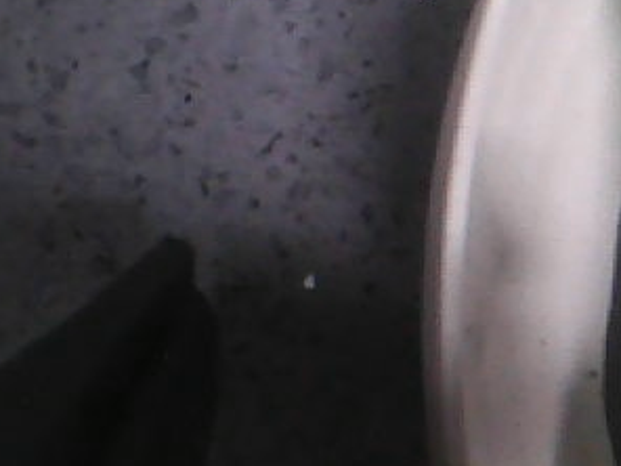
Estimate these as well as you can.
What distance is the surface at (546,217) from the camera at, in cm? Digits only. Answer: 15.7
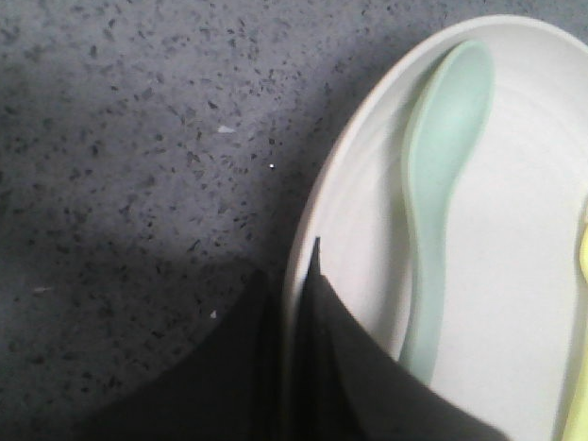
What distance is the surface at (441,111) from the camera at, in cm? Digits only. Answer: 16.6
